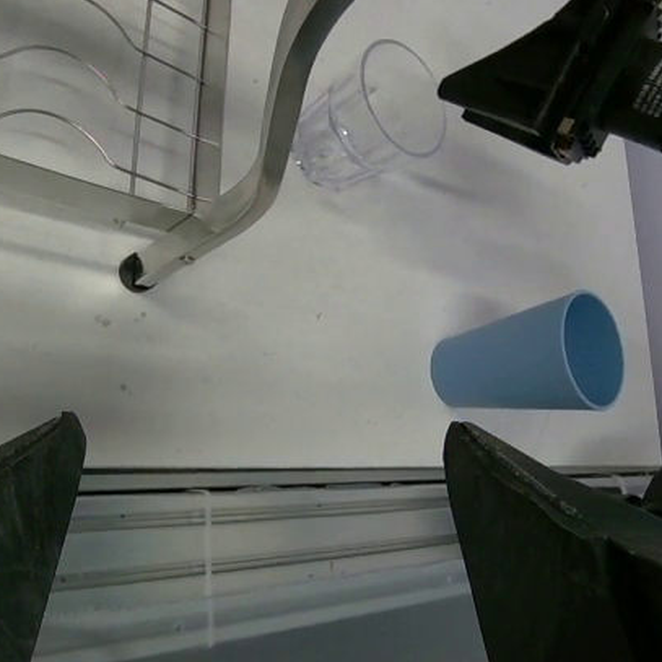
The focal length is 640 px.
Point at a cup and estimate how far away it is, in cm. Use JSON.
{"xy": [552, 355], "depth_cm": 43.7}
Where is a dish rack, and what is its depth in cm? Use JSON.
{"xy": [46, 87], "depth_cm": 37.2}
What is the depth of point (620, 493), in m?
0.697
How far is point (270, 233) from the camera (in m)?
0.458
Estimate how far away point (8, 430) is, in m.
0.330
